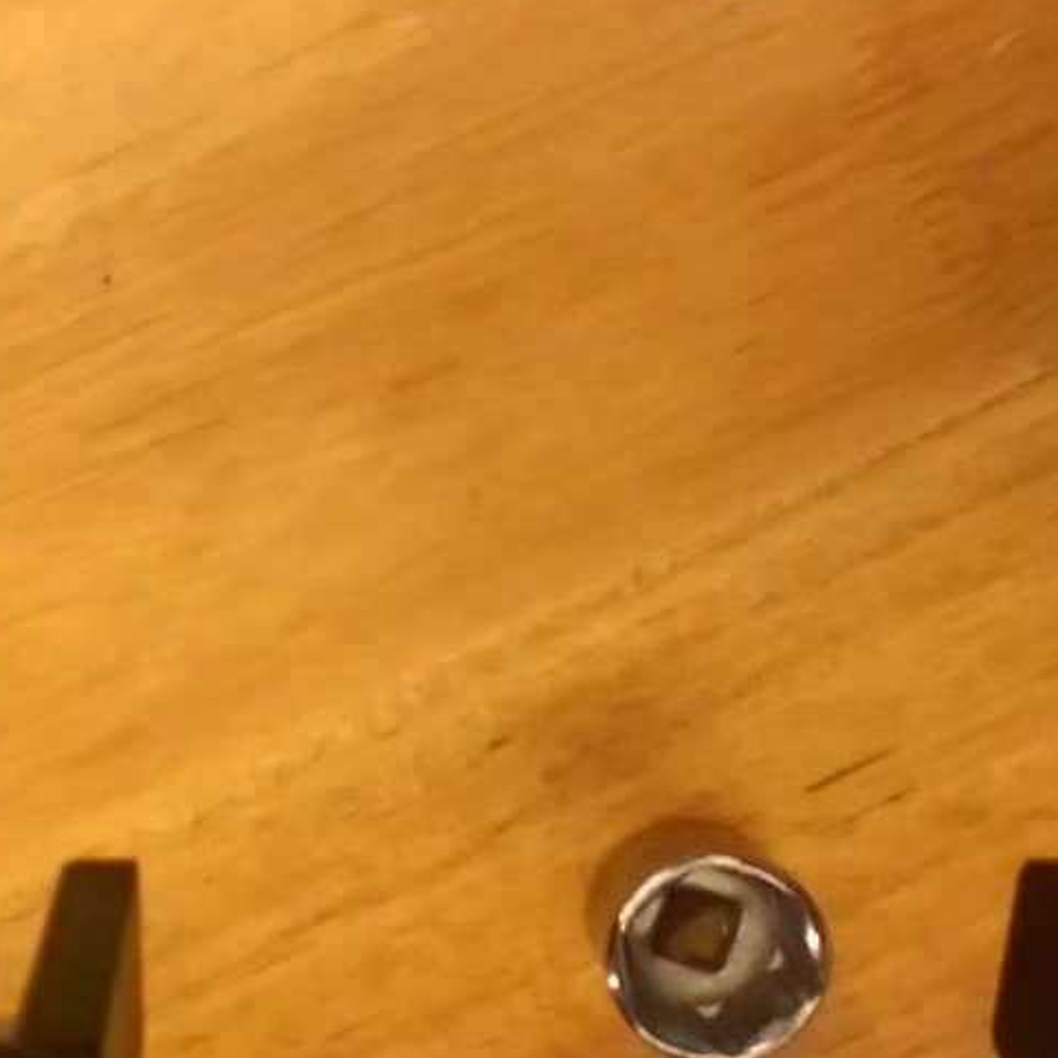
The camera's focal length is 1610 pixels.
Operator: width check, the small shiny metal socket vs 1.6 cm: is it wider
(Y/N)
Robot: Y.
